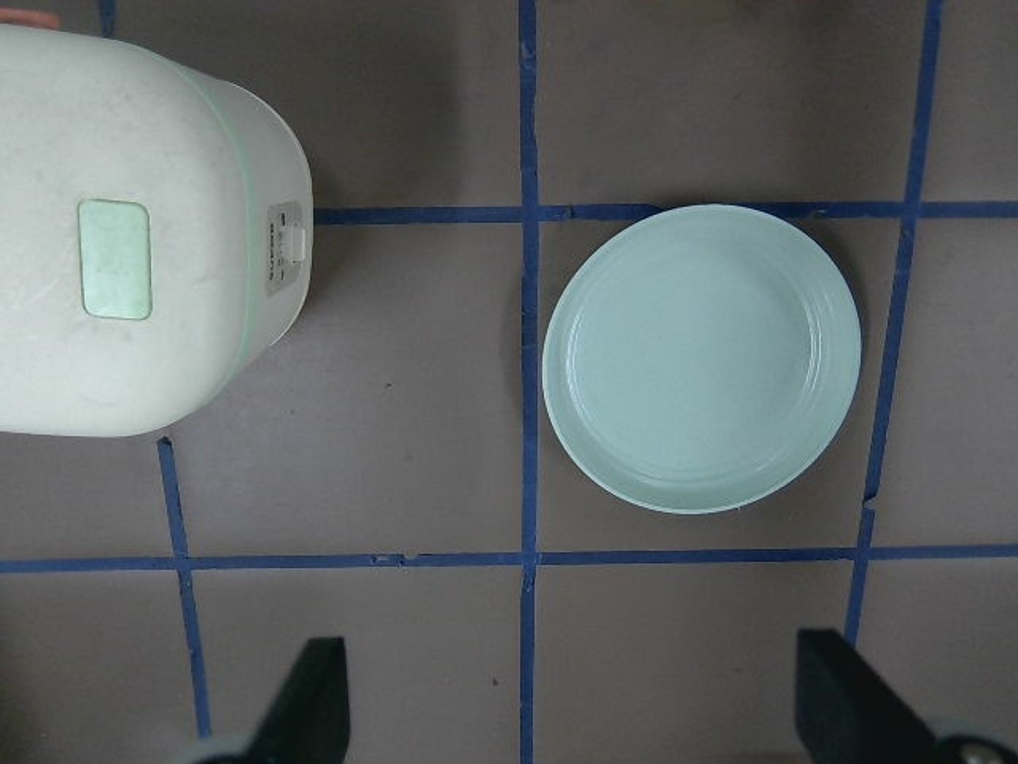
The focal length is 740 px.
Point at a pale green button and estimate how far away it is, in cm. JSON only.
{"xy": [112, 226], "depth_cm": 27.7}
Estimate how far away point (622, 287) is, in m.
0.461
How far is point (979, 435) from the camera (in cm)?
50.4
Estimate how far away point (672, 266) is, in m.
0.460
